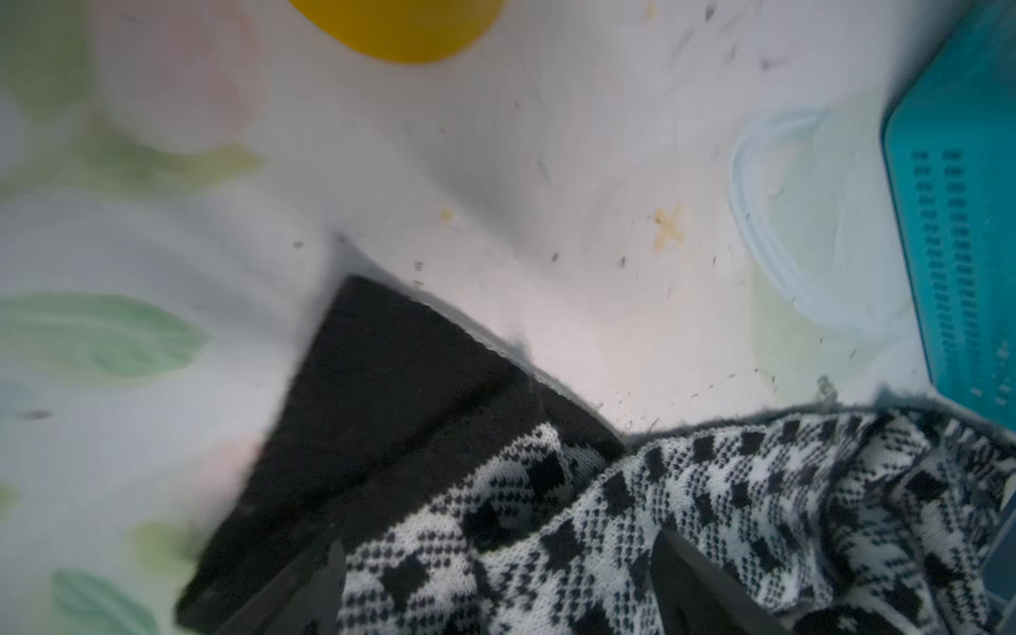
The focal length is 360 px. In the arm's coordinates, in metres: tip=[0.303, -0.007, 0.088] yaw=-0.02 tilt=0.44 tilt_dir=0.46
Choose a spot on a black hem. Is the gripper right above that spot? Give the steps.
Black hem: at (385, 385)
Going straight down, the gripper lands at: (434, 416)
Offset right in the picture ≈ -0.020 m
Offset up in the picture ≈ 0.017 m
Picture right, in the arm's axes = (cos(yaw), sin(yaw)) = (cos(-0.02), sin(-0.02)) = (1.000, -0.020)
Picture up, in the arm's axes = (-sin(yaw), cos(yaw)) = (0.020, 1.000)
Move = offset right * picture right + offset up * picture up = -0.020 * (1.000, -0.020) + 0.017 * (0.020, 1.000) = (-0.020, 0.017) m
Goal = tip + move = (0.303, -0.007) + (-0.020, 0.017) = (0.283, 0.010) m
Length of the move = sqrt((-0.020)^2 + 0.017^2) = 0.026 m
Lined up (within 0.02 m)? 0.026 >= 0.02, so no
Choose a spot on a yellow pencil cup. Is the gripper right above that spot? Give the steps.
Yellow pencil cup: at (396, 27)
Going straight down, the gripper lands at: (434, 416)
Offset right in the picture ≈ -0.006 m
Offset up in the picture ≈ 0.138 m
Picture right, in the arm's axes = (cos(yaw), sin(yaw)) = (cos(-0.02), sin(-0.02)) = (1.000, -0.020)
Picture up, in the arm's axes = (-sin(yaw), cos(yaw)) = (0.020, 1.000)
Move = offset right * picture right + offset up * picture up = -0.006 * (1.000, -0.020) + 0.138 * (0.020, 1.000) = (-0.003, 0.138) m
Goal = tip + move = (0.303, -0.007) + (-0.003, 0.138) = (0.300, 0.131) m
Length of the move = sqrt((-0.003)^2 + 0.138^2) = 0.138 m
Lined up (within 0.02 m)? 0.138 >= 0.02, so no
